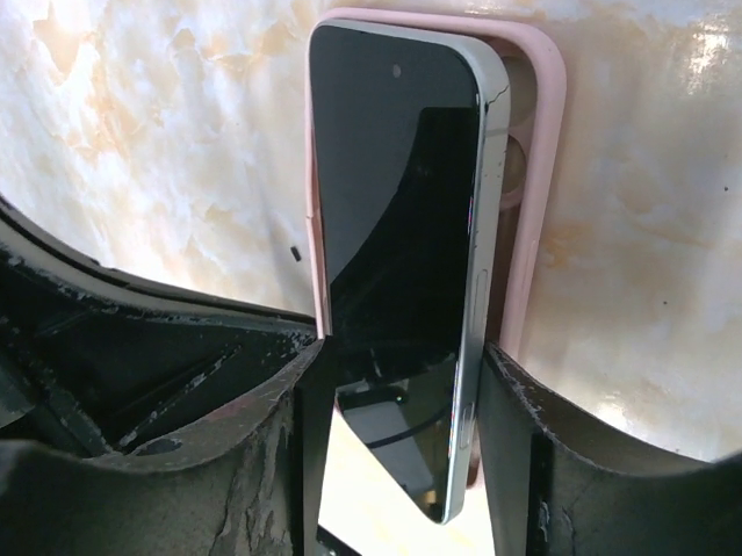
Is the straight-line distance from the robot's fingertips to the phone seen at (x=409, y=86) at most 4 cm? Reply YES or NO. NO
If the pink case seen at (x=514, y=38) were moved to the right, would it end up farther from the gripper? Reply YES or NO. YES
